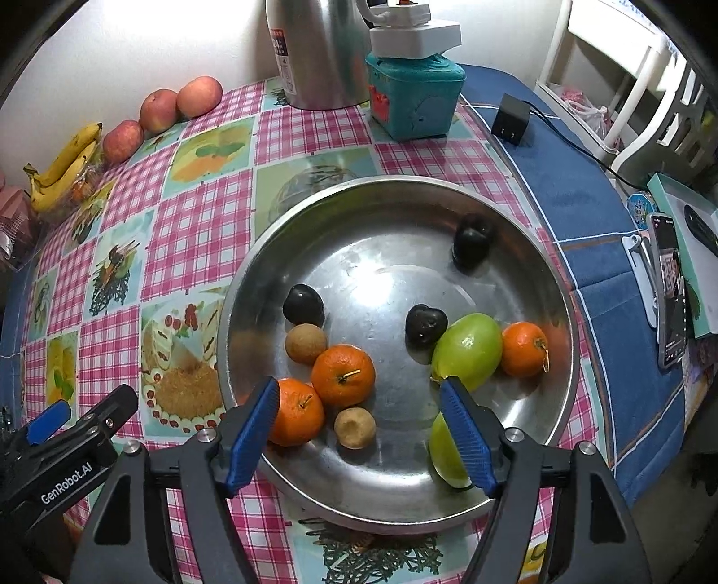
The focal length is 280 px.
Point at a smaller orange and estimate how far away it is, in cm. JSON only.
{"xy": [342, 373], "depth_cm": 14.7}
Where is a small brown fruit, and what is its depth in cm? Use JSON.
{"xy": [305, 341], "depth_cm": 16.2}
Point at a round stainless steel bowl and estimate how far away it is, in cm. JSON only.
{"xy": [367, 242], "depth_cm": 20.4}
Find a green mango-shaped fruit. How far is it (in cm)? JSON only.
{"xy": [467, 351], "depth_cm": 14.2}
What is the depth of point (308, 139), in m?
0.248
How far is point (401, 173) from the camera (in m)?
0.227
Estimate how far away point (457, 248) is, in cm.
18.7
